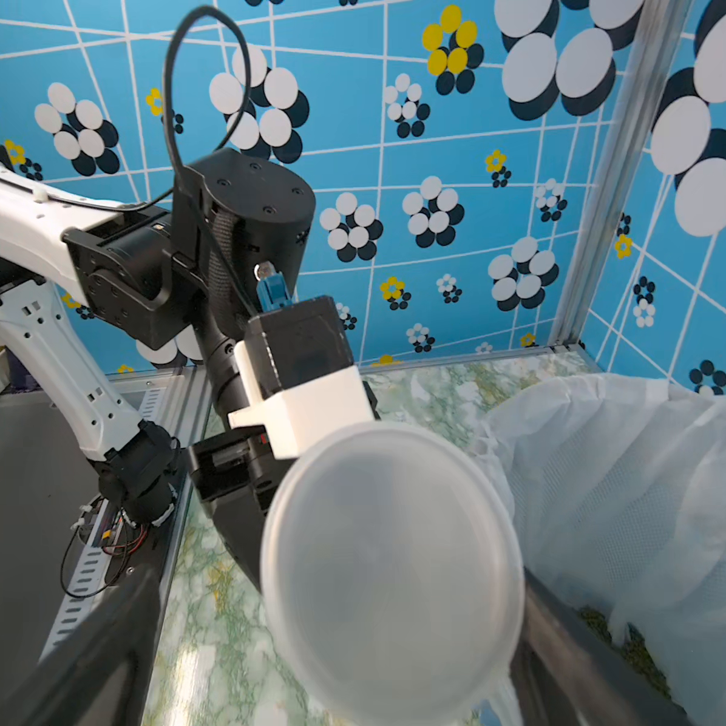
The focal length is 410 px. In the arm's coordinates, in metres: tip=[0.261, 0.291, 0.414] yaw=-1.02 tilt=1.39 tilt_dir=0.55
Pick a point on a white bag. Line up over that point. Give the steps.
White bag: pixel (685, 522)
Spot straight below the gripper: (320, 588)
Offset right in the picture ≈ 0.293 m
Offset up in the picture ≈ 0.147 m
Picture right, in the arm's axes = (cos(yaw), sin(yaw)) = (cos(-1.02), sin(-1.02)) = (0.523, -0.852)
Picture up, in the arm's axes = (-sin(yaw), cos(yaw)) = (0.852, 0.523)
Move = offset right × picture right + offset up × picture up = 0.293 × (0.523, -0.852) + 0.147 × (0.852, 0.523) = (0.278, -0.173) m
Target = tip + move = (0.261, 0.291) + (0.278, -0.173) = (0.539, 0.118) m
Distance to move = √(0.278² + (-0.173)²) = 0.327 m
Lined up to begin with (within 0.02 m)? 0.327 ≥ 0.02, so no
